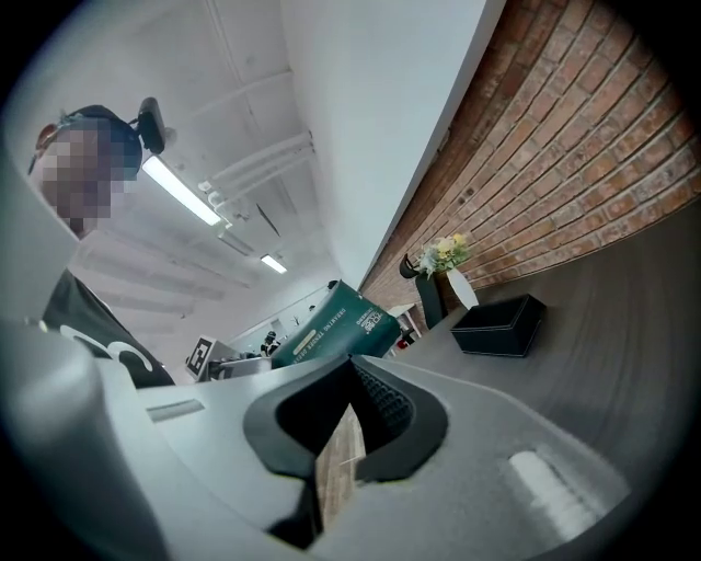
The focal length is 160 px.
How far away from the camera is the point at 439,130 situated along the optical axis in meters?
0.452

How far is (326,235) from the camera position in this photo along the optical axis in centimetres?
370.4

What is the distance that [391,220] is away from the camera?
1072 millimetres

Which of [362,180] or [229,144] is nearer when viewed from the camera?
[362,180]

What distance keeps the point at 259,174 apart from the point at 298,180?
2.735 feet

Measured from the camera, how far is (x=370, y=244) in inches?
65.23

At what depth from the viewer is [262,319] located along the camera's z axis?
14.598ft

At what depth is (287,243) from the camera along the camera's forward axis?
3.515m

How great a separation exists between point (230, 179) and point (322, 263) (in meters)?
3.685

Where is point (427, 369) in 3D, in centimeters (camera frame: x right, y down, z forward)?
(24.3, 30.2, 46.8)

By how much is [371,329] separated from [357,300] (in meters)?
0.033

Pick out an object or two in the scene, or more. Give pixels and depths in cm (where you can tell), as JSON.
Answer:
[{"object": "packet", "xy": [333, 325], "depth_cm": 16.1}, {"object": "container", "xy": [500, 323]}]

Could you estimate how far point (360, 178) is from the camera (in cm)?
109.9

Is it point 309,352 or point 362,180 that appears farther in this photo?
point 362,180

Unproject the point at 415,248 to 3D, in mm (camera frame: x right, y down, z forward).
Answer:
(484, -216, 1215)

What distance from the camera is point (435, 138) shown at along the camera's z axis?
48.7 cm

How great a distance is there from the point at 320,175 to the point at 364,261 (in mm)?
1241
